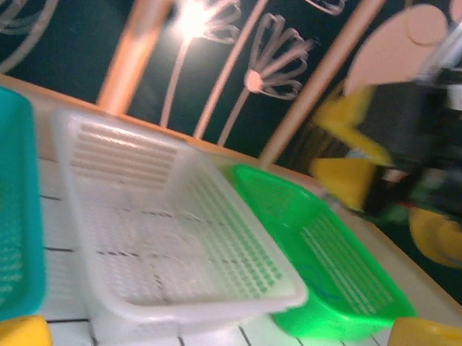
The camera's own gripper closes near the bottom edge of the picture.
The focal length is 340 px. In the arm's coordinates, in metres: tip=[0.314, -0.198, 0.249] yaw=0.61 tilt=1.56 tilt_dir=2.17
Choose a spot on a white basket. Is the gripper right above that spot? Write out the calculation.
White basket: at (178, 257)
Going straight down, the gripper lands: below the image
Error right in the image ~ 0.062 m
Error up in the image ~ 0.350 m
Image right, in the arm's axes = (cos(yaw), sin(yaw)) = (cos(0.61), sin(0.61)) = (0.820, 0.573)
Image up, in the arm's axes = (-sin(yaw), cos(yaw)) = (-0.573, 0.820)
Move = error right * image right + error up * image up = 0.062 * (0.820, 0.573) + 0.350 * (-0.573, 0.820) = (-0.150, 0.323) m
New position = tip + move = (0.314, -0.198) + (-0.150, 0.323) = (0.164, 0.125) m
Length of the move = sqrt((-0.150)**2 + 0.323**2) = 0.356 m
Lined up (within 0.02 m)? 0.356 >= 0.02, so no
